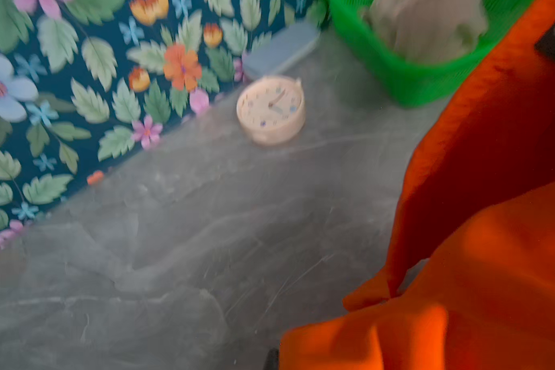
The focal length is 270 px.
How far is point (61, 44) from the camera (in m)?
0.398
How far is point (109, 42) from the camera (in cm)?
43.1
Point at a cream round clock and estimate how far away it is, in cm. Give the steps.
Pixel: (271, 103)
Opposite edges: (237, 112), (304, 108)
Size in pixels = √((304 - 237)² + (112 - 108)²) = 67 px
Actual size ≈ 12.5 cm
Distance = focal length × actual size / size in pixels = 270 × 12.5 / 67 = 50.4 cm
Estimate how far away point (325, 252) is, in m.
0.373
